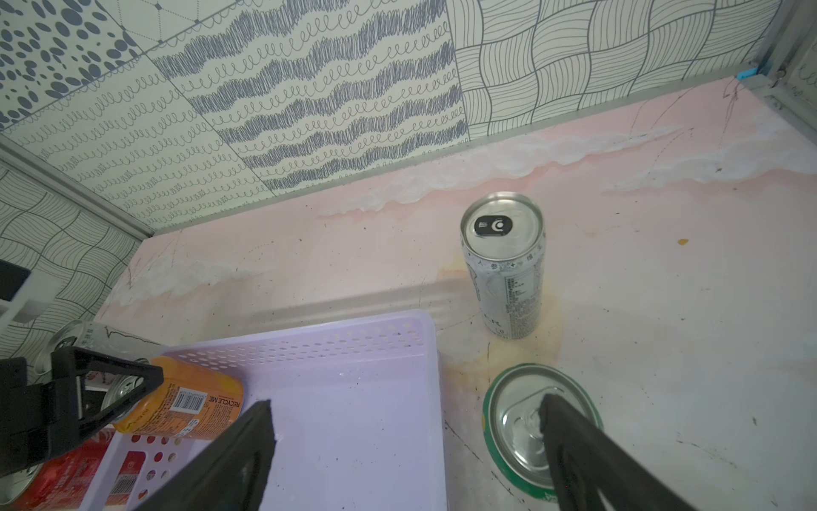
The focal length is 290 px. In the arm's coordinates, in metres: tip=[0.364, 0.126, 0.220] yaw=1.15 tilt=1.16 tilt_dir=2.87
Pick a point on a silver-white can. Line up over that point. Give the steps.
Silver-white can: pixel (503, 224)
Going straight down, the gripper lands at: (482, 464)
Gap right in the image ≈ 0.051 m
Gap up in the image ≈ 0.115 m
Image right, in the arm's axes = (cos(yaw), sin(yaw)) = (cos(1.15), sin(1.15)) = (0.408, 0.913)
Image up, in the arm's axes = (-sin(yaw), cos(yaw)) = (-0.913, 0.408)
Move = gap right × image right + gap up × image up = 0.051 × (0.408, 0.913) + 0.115 × (-0.913, 0.408) = (-0.084, 0.093) m
Goal = tip + move = (0.364, 0.126) + (-0.084, 0.093) = (0.280, 0.219) m
Distance to move = √((-0.084)² + 0.093²) = 0.125 m
Lined up already (within 0.02 m)? 0.125 ≥ 0.02, so no
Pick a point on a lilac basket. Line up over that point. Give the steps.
Lilac basket: pixel (347, 378)
Going straight down, the gripper lands at: (482, 464)
Gap right in the image ≈ -0.140 m
Gap up in the image ≈ 0.077 m
Image right, in the arm's axes = (cos(yaw), sin(yaw)) = (cos(1.15), sin(1.15)) = (0.408, 0.913)
Image up, in the arm's axes = (-sin(yaw), cos(yaw)) = (-0.913, 0.408)
Move = gap right × image right + gap up × image up = -0.140 × (0.408, 0.913) + 0.077 × (-0.913, 0.408) = (-0.127, -0.096) m
Goal = tip + move = (0.364, 0.126) + (-0.127, -0.096) = (0.237, 0.030) m
Distance to move = √((-0.127)² + (-0.096)²) = 0.159 m
Lined up already (within 0.02 m)? 0.159 ≥ 0.02, so no
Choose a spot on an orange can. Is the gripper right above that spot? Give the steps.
Orange can: pixel (194, 407)
Going straight down, the gripper lands at: (482, 464)
Gap right in the image ≈ -0.276 m
Gap up in the image ≈ 0.044 m
Image right, in the arm's axes = (cos(yaw), sin(yaw)) = (cos(1.15), sin(1.15)) = (0.408, 0.913)
Image up, in the arm's axes = (-sin(yaw), cos(yaw)) = (-0.913, 0.408)
Move = gap right × image right + gap up × image up = -0.276 × (0.408, 0.913) + 0.044 × (-0.913, 0.408) = (-0.153, -0.234) m
Goal = tip + move = (0.364, 0.126) + (-0.153, -0.234) = (0.211, -0.108) m
Distance to move = √((-0.153)² + (-0.234)²) = 0.280 m
Lined up (within 0.02 m)? 0.280 ≥ 0.02, so no
